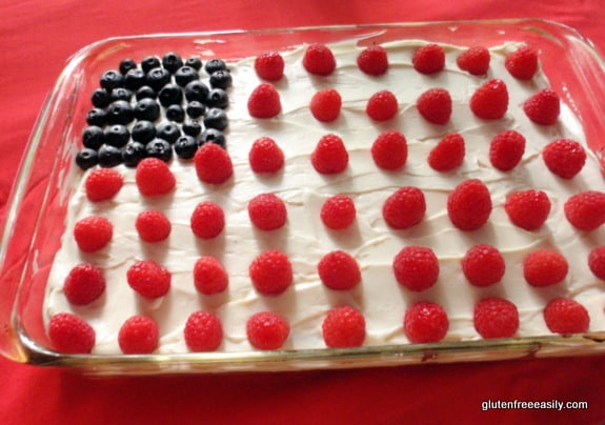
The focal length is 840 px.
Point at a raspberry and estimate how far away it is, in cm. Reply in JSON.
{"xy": [469, 205], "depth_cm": 37.8}
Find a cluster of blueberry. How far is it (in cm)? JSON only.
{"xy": [155, 110], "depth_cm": 42.5}
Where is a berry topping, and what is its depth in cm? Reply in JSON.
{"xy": [416, 267], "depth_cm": 36.3}
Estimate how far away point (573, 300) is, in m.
0.369
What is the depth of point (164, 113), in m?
0.432
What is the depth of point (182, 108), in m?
0.428
